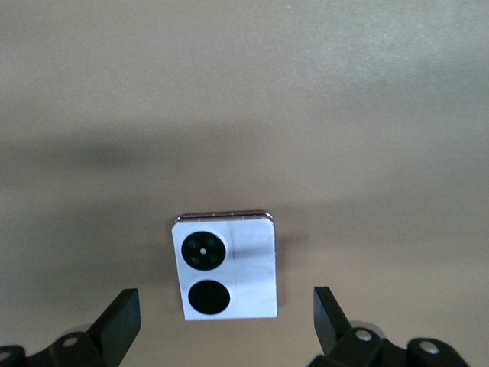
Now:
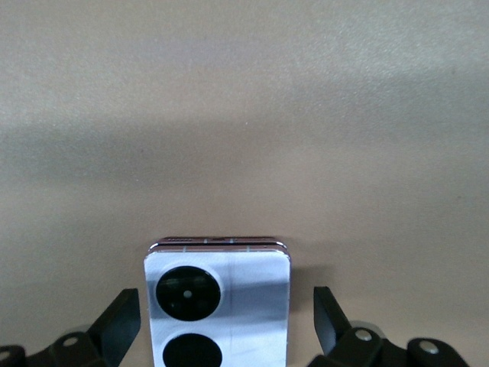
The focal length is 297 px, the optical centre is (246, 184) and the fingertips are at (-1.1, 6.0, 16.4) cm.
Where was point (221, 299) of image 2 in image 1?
[226, 254]
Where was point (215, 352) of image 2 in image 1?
[224, 293]
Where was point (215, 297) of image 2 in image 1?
[222, 252]
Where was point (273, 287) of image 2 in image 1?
[262, 245]
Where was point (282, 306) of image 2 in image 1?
[270, 259]
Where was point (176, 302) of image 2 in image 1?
[195, 257]
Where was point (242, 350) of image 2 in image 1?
[244, 292]
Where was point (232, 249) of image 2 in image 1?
[232, 219]
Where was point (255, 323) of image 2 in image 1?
[252, 272]
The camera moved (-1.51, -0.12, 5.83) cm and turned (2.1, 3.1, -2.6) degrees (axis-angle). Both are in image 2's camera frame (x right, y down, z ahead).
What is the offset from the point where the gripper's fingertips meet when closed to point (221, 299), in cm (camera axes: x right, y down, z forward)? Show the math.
In image 1: (226, 254)
Lens distortion: small
Without the rotation = (226, 254) rotated by (-2.1, -3.1, 2.6) degrees = (206, 265)
Parallax in y = 265 - 299 = -34 px
Pixels from centre = 265 - 184 = 81 px
Depth = (focal length * move down - pixels from centre * move ahead) / parallax = (297 * (-0.12) - 81 * 5.83) / (-34) = (-35.64 - 472.23) / (-34) = -507.87 / (-34) = 14.9 cm
Right of the camera = (x - centre x) * depth / focal length = (221 - 246) * 14.9 / 297 = -1.3 cm
Down from the camera = (y - centre y) * depth / focal length = (299 - 184) * 14.9 / 297 = 5.8 cm
From the fingertips = (right, down, depth) - fingertips = (-1.3, 5.8, 14.9) - (-1.1, 6.0, 16.4) = (-0.2, -0.2, -1.5) cm
Between the fingers? yes
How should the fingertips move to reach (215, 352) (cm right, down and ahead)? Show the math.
In image 1: (224, 293)
Lens distortion: small
Without the rotation = (224, 293) rotated by (-2.1, -3.1, 2.6) degrees = (202, 305)
Parallax in y = 305 - 352 = -47 px
Pixels from centre = 305 - 184 = 121 px
Depth = (focal length * move down - pixels from centre * move ahead) / parallax = (297 * (-0.12) - 121 * 5.83) / (-47) = (-35.64 - 705.43) / (-47) = -741.07 / (-47) = 15.8 cm
Right of the camera = (x - centre x) * depth / focal length = (215 - 246) * 15.8 / 297 = -1.6 cm
Down from the camera = (y - centre y) * depth / focal length = (352 - 184) * 15.8 / 297 = 8.9 cm
From the fingertips = (right, down, depth) - fingertips = (-1.6, 8.9, 15.8) - (-1.1, 6.0, 16.4) = (-0.5, 2.9, -0.6) cm
Between the fingers? no
